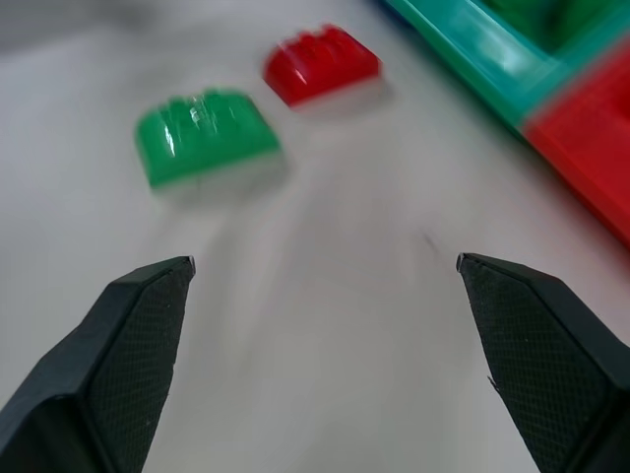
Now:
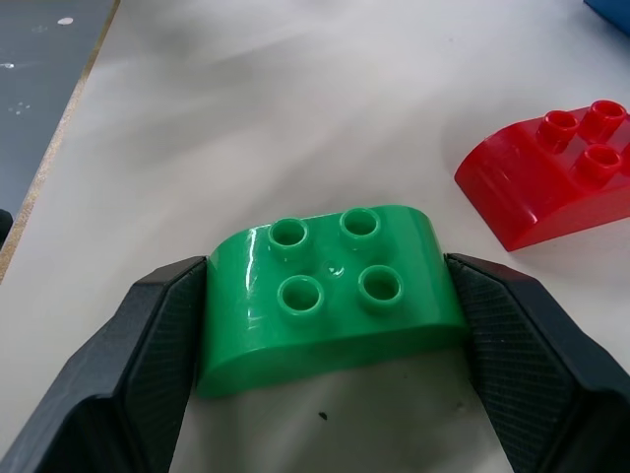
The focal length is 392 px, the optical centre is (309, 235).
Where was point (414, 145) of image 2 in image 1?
[235, 71]
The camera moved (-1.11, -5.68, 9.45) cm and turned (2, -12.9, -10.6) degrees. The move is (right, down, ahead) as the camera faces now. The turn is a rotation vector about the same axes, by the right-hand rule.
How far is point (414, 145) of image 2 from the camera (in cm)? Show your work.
In image 1: (235, 71)
Lens distortion: small
Corrected for the turn = (235, 71) rotated by (-2, 12.9, 10.6) degrees = (353, 86)
Shift in x = 353 − 414 = -61 px
Pixels from centre = 353 − 309 = 44 px
Depth = (focal length × move right − pixels from centre × move ahead) / shift = (392 × (-1.11) − 44 × 9.45) / (-61) = (-435.12 − 415.8) / (-61) = -850.92 / (-61) = 13.9 cm
